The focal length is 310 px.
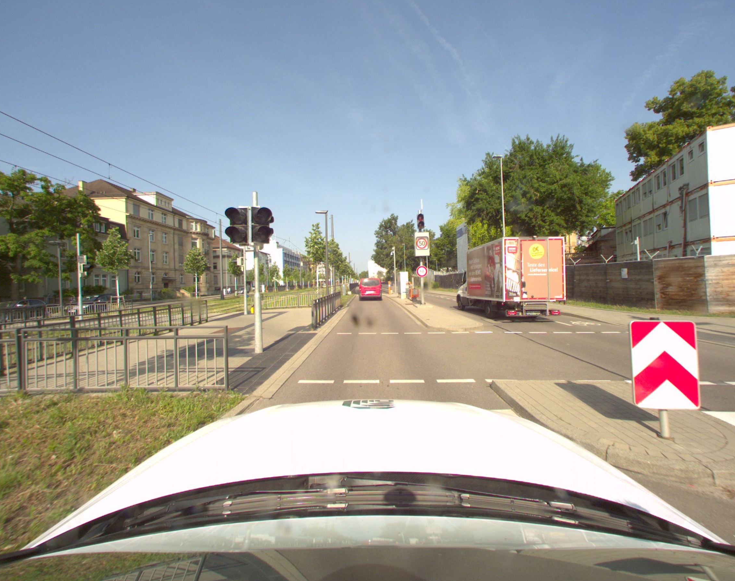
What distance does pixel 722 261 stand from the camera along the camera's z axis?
11.1 metres

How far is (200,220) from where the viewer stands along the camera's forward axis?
66.9m

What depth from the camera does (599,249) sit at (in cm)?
5140

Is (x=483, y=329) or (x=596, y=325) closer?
(x=483, y=329)

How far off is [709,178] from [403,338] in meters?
19.6

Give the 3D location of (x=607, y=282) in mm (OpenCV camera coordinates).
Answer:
(11673, -398, 15445)

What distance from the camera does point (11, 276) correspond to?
31.9 m

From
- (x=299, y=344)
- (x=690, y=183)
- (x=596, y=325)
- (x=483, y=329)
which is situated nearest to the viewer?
(x=299, y=344)

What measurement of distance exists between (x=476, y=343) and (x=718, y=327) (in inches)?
293

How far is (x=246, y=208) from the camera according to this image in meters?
6.48

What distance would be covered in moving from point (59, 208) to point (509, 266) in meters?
43.4

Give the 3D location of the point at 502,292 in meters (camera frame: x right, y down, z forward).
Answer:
(4.72, 0.09, 11.09)

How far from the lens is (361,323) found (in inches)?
453

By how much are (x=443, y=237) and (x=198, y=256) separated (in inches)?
2397

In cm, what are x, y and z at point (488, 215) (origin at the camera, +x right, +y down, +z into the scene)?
(1374, -838, 3570)

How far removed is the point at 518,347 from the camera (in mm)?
7060

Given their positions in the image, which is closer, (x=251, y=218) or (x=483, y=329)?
(x=251, y=218)

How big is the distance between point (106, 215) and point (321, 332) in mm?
56478

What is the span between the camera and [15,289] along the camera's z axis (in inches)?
1220

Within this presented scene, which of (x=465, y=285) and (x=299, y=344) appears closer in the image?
(x=299, y=344)

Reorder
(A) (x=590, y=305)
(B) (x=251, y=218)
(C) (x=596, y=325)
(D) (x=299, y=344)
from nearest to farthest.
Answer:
1. (B) (x=251, y=218)
2. (D) (x=299, y=344)
3. (C) (x=596, y=325)
4. (A) (x=590, y=305)

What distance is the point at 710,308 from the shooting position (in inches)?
447

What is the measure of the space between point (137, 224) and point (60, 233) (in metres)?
18.4
